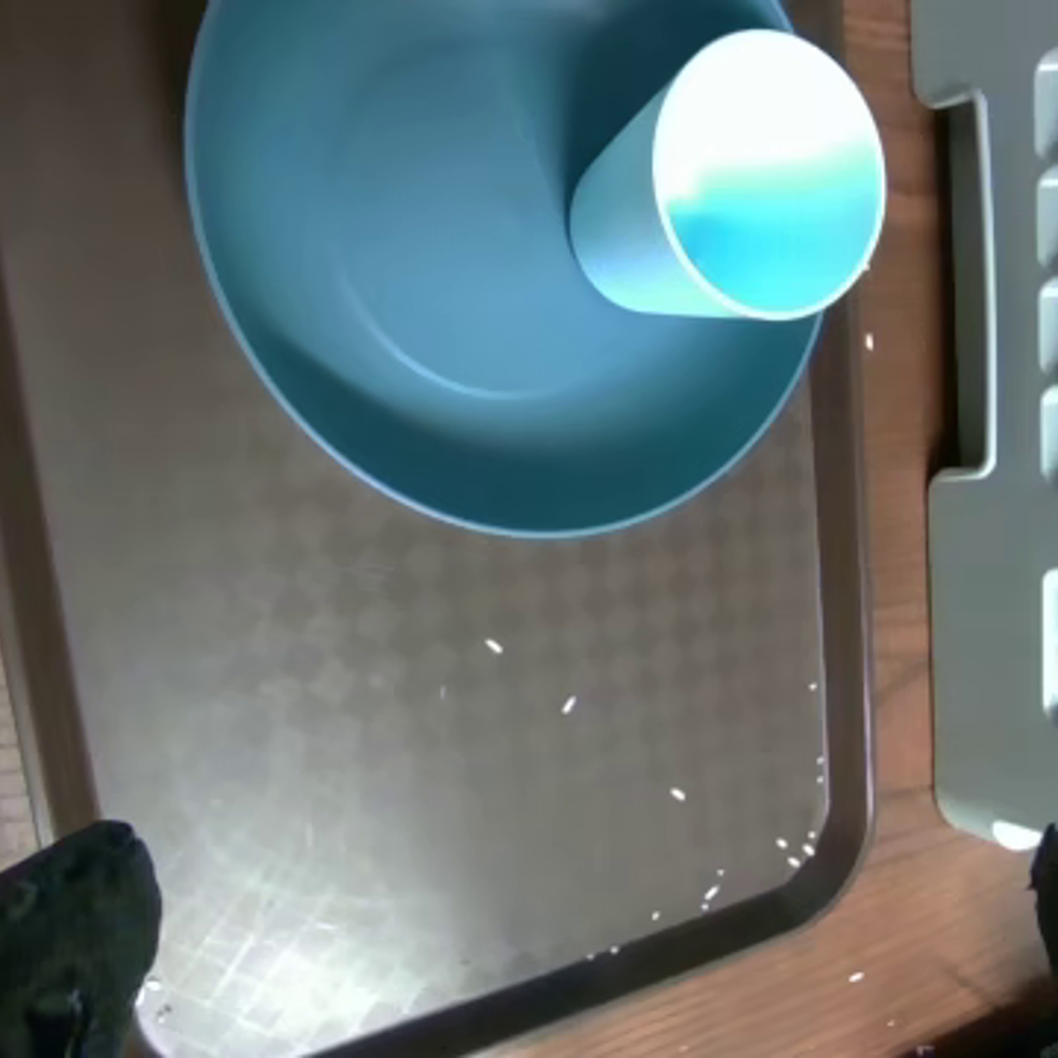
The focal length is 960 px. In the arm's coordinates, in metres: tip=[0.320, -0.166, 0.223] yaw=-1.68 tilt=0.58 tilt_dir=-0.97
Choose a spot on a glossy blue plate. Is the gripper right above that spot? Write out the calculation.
Glossy blue plate: pixel (401, 121)
Going straight down, the gripper lands at: (260, 575)
Gap right in the image ≈ 0.045 m
Gap up in the image ≈ 0.144 m
Image right, in the arm's axes = (cos(yaw), sin(yaw)) = (cos(-1.68), sin(-1.68)) = (-0.109, -0.994)
Image up, in the arm's axes = (-sin(yaw), cos(yaw)) = (0.994, -0.109)
Move = gap right × image right + gap up × image up = 0.045 × (-0.109, -0.994) + 0.144 × (0.994, -0.109) = (0.138, -0.060) m
Target = tip + move = (0.320, -0.166) + (0.138, -0.060) = (0.458, -0.226) m
Length of the move = √(0.138² + (-0.060)²) = 0.150 m
Lined up (within 0.02 m)? 0.150 ≥ 0.02, so no
